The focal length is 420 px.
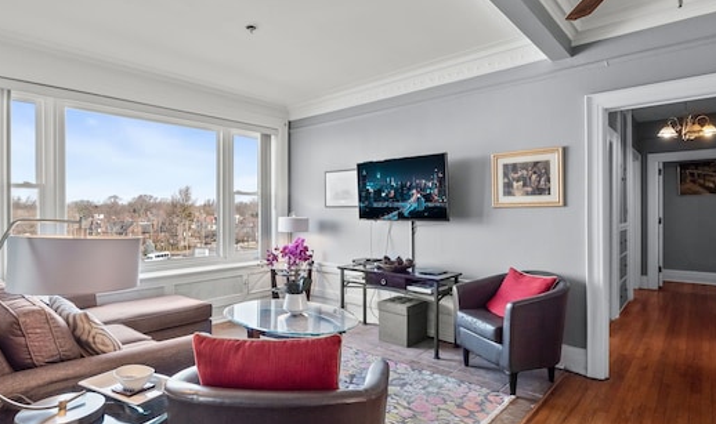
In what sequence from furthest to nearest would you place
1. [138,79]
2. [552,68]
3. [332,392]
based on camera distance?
1. [138,79]
2. [552,68]
3. [332,392]

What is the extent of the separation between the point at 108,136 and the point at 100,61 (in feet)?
2.38

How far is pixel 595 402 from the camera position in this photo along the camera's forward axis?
284 cm

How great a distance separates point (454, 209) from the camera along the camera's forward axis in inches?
163

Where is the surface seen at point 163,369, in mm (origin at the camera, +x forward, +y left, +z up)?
(2034, 949, -770)

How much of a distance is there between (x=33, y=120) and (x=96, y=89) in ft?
1.95

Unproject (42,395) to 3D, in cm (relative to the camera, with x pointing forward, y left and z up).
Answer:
(169, 129, -75)

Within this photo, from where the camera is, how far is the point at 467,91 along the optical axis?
401cm

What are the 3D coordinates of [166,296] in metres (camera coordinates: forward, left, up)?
(4.26, 1.96, -0.86)

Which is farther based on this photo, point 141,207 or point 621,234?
point 621,234

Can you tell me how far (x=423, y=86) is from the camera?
4.33 m

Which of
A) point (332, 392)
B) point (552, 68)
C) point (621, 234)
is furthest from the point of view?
point (621, 234)

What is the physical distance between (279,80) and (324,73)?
55 centimetres

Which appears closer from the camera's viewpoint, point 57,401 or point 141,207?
point 57,401

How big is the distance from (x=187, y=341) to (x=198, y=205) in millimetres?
3053

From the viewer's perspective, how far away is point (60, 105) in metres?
3.84

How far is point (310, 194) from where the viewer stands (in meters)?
5.55

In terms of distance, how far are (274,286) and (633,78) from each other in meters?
4.30

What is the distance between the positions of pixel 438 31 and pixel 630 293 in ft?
15.9

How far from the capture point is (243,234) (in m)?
5.43

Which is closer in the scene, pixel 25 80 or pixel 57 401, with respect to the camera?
pixel 57 401

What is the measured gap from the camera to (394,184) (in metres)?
4.36

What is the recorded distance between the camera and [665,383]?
10.3 ft
